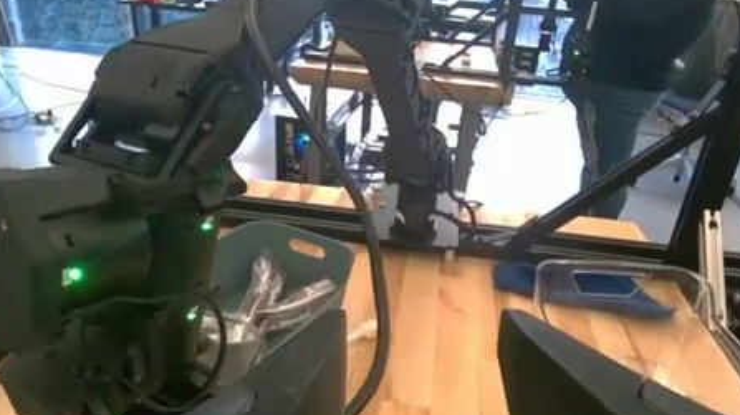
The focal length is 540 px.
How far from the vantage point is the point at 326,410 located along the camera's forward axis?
79 millimetres

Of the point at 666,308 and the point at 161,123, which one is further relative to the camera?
the point at 666,308

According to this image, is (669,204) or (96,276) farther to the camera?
(669,204)

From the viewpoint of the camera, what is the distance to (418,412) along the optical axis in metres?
0.47

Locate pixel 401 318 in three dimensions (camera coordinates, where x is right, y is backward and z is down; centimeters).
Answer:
(3.6, -60.5, 12.7)

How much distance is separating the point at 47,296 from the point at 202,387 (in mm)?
131

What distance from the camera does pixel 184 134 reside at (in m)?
0.28

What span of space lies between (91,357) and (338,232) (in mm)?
509

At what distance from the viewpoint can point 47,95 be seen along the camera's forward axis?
4.26 metres

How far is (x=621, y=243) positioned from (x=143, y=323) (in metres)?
0.68

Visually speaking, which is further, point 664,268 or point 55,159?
point 664,268

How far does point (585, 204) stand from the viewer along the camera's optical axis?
0.70 meters

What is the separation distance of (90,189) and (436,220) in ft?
1.82

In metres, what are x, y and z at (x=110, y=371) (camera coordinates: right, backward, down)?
(-0.137, -0.279, 0.086)

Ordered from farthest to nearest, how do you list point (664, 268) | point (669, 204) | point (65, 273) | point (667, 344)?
point (669, 204)
point (664, 268)
point (667, 344)
point (65, 273)

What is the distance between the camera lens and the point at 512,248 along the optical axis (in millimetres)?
737

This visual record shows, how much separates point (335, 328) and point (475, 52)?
2.35 metres

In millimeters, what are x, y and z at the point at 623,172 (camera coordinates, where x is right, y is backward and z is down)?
(322, -675, -44)

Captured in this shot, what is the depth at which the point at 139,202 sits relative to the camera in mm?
268

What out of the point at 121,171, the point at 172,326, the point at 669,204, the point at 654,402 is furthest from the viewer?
the point at 669,204

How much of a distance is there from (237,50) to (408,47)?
0.24 m

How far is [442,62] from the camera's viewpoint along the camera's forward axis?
213.9 cm

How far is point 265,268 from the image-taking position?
2.002 ft
